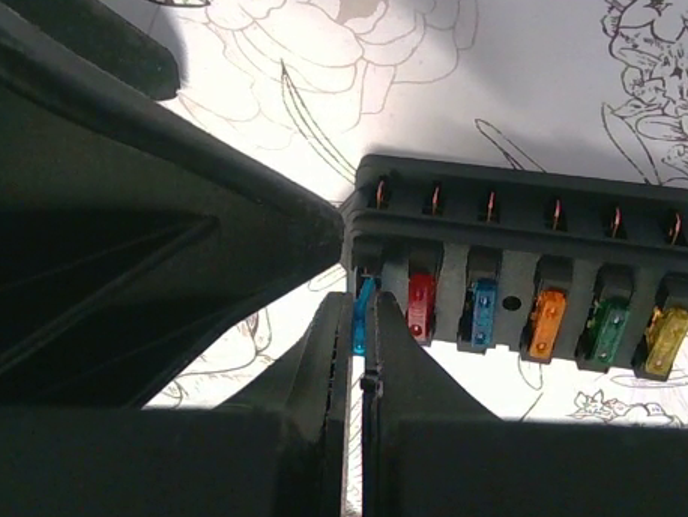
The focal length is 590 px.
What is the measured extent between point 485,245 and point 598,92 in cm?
4.9

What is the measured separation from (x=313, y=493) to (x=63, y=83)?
0.050m

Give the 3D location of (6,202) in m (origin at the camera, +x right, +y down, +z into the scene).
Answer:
(-0.041, -0.007, 0.072)

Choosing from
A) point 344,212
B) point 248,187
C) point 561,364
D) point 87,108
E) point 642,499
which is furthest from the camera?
point 561,364

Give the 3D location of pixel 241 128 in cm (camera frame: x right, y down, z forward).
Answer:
(-3.1, -3.9, 17.7)

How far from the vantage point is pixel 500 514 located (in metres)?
0.031

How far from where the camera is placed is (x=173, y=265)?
96 millimetres

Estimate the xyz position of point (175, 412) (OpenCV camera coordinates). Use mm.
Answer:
(-10, 9, 35)

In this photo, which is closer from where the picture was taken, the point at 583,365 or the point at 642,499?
the point at 642,499

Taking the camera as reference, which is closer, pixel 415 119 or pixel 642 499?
pixel 642 499

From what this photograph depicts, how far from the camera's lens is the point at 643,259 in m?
0.144

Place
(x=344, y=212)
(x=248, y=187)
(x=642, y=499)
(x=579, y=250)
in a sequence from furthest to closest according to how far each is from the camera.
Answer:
(x=344, y=212), (x=579, y=250), (x=248, y=187), (x=642, y=499)

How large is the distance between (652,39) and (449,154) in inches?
2.29

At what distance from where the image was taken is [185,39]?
165mm

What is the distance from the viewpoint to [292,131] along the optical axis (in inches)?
6.85

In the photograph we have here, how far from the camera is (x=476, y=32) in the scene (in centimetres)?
14.6

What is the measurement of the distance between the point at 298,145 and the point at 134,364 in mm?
96

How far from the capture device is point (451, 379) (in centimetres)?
9.0

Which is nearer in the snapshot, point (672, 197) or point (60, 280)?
point (60, 280)

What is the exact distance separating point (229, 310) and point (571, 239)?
8.9 cm

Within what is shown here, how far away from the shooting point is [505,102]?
155 millimetres

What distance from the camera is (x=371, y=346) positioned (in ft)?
0.342

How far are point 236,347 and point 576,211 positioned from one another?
0.139m
